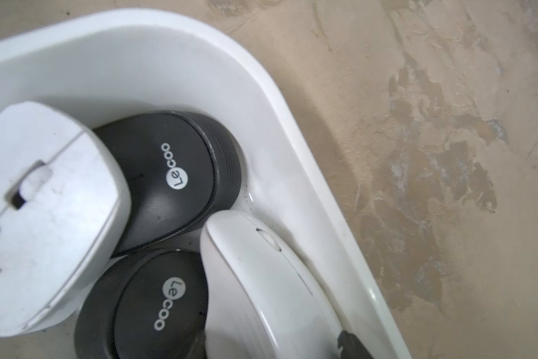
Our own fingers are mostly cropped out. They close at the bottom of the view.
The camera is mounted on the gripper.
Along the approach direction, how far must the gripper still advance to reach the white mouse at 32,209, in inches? 0.5 inches from the fingertips.
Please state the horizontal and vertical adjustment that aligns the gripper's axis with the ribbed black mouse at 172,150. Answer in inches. The alignment correction needed for the ribbed black mouse at 172,150 in the tool frame is 1.9 inches left and 2.4 inches up.
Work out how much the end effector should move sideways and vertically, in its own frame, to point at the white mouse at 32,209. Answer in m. To line the gripper up with the white mouse at 32,209 in its own frame, it should move 0.085 meters left and 0.050 meters up.
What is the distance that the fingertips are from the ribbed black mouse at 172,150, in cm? Distance is 9.3 centimeters.
